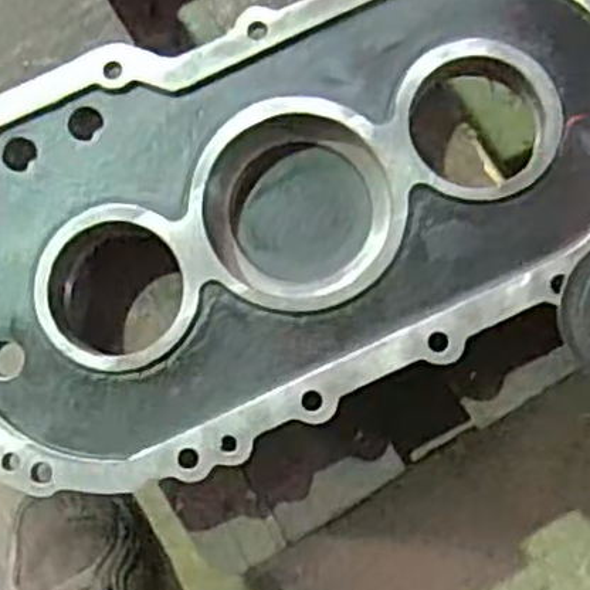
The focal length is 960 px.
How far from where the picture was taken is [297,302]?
0.505m

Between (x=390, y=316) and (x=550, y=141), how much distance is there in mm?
127

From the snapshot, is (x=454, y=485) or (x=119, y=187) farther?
(x=454, y=485)

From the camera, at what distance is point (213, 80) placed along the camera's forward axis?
52.4 centimetres

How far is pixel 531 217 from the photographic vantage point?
1.634ft

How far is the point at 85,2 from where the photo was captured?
57.5 cm

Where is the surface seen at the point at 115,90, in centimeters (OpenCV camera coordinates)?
(-9.9, -11.3, 52.6)

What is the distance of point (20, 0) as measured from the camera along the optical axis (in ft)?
1.898

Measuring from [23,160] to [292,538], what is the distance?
257 mm

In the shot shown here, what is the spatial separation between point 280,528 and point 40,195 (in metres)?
0.226

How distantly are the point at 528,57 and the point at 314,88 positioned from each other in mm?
116

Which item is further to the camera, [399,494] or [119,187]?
[399,494]

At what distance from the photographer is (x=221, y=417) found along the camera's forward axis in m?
0.498

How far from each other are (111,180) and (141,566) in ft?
0.898

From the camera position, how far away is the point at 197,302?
1.670 feet

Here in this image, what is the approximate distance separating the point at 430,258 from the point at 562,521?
0.250 m

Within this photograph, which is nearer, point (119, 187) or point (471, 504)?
point (119, 187)

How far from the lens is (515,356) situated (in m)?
0.520

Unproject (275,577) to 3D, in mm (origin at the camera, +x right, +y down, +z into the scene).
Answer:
(-13, 196, 675)

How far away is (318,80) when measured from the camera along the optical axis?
52.0 cm

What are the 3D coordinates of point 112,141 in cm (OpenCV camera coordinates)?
(-10.1, -8.5, 52.8)
